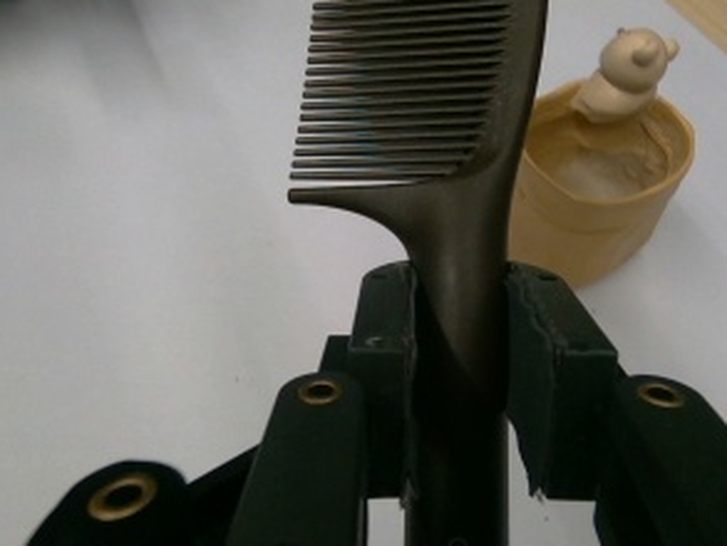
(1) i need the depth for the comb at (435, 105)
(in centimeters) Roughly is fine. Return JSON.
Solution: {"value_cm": 9}
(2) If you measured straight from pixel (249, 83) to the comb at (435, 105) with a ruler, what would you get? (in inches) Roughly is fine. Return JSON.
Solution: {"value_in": 11}
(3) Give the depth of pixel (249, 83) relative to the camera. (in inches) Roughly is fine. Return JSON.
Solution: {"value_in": 14}
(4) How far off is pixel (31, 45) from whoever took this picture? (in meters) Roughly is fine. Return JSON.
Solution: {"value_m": 0.37}
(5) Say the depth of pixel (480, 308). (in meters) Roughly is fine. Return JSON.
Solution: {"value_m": 0.09}
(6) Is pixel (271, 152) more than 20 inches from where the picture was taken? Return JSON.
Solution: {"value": false}
